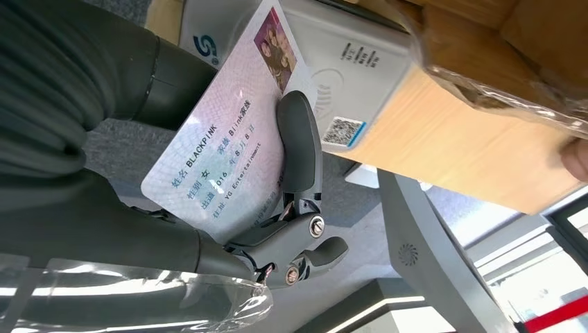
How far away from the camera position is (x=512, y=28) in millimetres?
122

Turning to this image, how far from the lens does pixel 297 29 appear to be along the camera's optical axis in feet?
0.45

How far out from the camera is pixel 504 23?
12.5 centimetres

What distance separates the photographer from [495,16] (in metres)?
0.12

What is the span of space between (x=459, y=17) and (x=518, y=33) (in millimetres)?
23

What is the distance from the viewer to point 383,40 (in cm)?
15.1

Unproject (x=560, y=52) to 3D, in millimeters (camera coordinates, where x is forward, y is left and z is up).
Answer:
(106, -95, 42)

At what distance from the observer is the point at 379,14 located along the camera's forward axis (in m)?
0.15

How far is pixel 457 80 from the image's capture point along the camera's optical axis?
0.10 meters

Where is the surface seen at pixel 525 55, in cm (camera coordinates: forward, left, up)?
(11.6, -9.2, 4.5)

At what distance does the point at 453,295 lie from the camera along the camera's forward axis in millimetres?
1032

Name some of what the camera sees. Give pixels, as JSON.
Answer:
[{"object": "glossy laminated ID card", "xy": [222, 156]}, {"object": "white plastic card reader", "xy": [347, 66]}]
